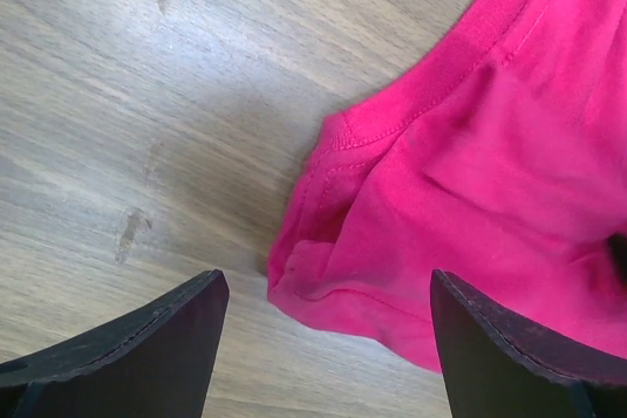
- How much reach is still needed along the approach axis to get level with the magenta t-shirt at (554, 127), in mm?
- The gripper's remaining advance to be level with the magenta t-shirt at (554, 127) is 88 mm.
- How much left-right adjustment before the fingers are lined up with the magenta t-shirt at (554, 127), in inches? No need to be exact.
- For the fingers to line up with the magenta t-shirt at (554, 127), the hand should shift 4 in to the right.
